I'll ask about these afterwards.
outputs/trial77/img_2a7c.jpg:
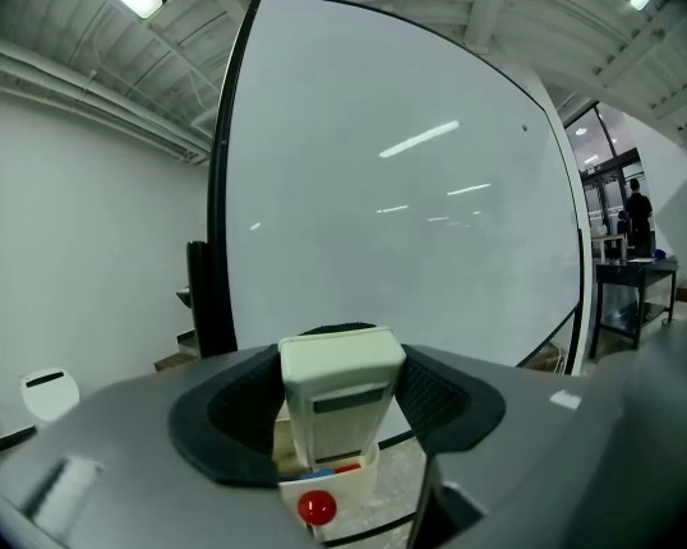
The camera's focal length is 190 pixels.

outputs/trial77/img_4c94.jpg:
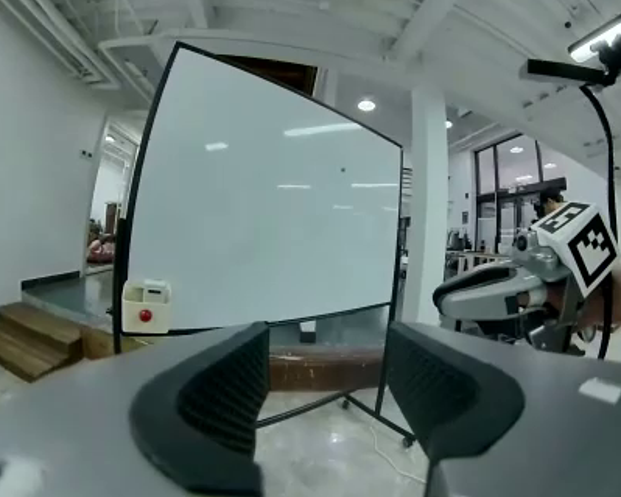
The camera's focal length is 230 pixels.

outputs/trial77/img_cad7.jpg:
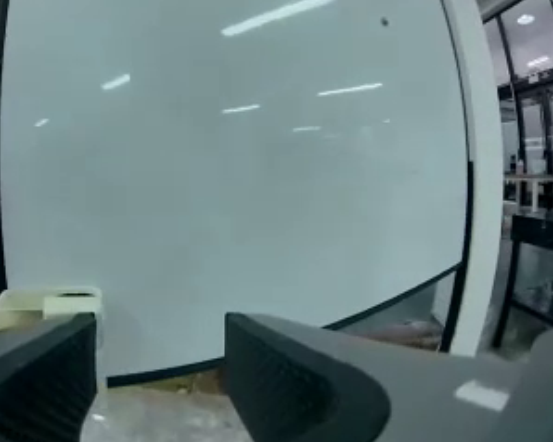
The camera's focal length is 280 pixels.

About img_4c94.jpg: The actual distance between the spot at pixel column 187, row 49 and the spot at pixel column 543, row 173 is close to 7.979 meters.
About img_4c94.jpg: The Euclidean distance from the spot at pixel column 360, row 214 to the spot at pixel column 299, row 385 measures 1.358 meters.
